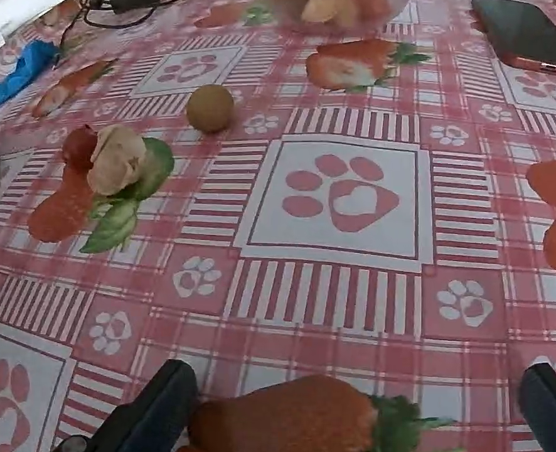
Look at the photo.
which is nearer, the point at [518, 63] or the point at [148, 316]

point at [148, 316]

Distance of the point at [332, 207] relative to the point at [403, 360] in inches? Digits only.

2.7

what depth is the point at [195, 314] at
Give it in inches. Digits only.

5.2

